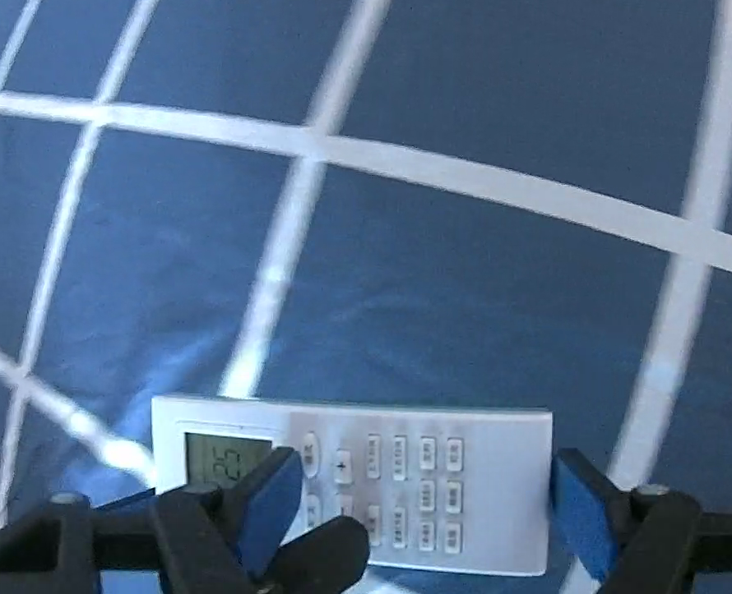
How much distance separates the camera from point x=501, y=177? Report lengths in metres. 0.209 m
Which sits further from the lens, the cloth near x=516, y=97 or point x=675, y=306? the cloth near x=516, y=97
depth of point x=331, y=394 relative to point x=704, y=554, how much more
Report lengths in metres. 0.149 m
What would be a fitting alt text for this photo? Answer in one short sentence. A gripper reaches around a white remote lying on a blue surface with white lines.
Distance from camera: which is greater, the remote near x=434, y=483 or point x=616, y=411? point x=616, y=411
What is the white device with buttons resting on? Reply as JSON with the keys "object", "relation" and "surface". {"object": "white remote", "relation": "on", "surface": "blue surface with white lines"}
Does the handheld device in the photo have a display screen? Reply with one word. Yes
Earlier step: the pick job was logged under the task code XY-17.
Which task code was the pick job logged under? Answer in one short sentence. The pick job was logged under task code XY-17.
